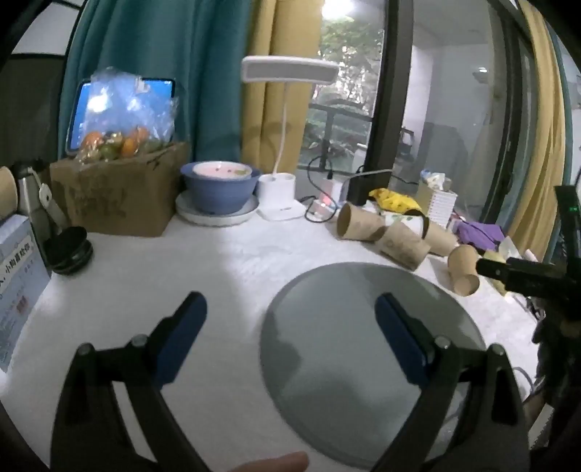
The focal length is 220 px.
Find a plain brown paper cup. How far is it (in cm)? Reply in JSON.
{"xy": [356, 223], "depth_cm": 40.4}
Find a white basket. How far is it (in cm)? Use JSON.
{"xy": [436, 203], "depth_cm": 51.9}
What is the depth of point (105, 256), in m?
0.264
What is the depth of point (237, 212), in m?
0.444
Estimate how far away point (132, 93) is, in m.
0.296
